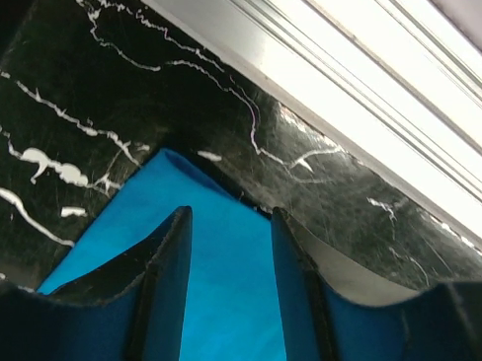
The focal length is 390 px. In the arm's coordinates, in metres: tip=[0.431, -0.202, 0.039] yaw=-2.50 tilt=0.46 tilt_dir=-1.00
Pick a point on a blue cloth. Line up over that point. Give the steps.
Blue cloth: at (232, 349)
Where the gripper would land: (229, 186)
Gap right in the image: about 0.000 m
Gap up in the image: about -0.106 m
Image right, in the arm's axes = (cos(yaw), sin(yaw)) = (cos(-2.50), sin(-2.50)) = (-0.801, -0.598)
Image up, in the arm's axes = (-sin(yaw), cos(yaw)) = (0.598, -0.801)
Move = gap right * image right + gap up * image up = 0.000 * (-0.801, -0.598) + (-0.106) * (0.598, -0.801) = (-0.063, 0.085) m
New position = tip + move = (0.431, -0.202) + (-0.063, 0.085) = (0.368, -0.117) m
Length of the move = sqrt((-0.063)^2 + 0.085^2) = 0.106 m
Lined up already (within 0.02 m)? 0.106 >= 0.02, so no
